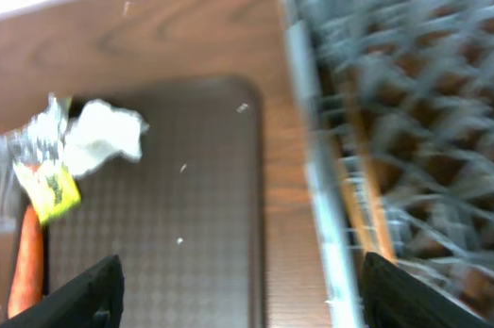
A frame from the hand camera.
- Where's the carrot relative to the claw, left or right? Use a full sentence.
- Compared with the jaws, the carrot is off to the left.
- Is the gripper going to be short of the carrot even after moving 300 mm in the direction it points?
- No.
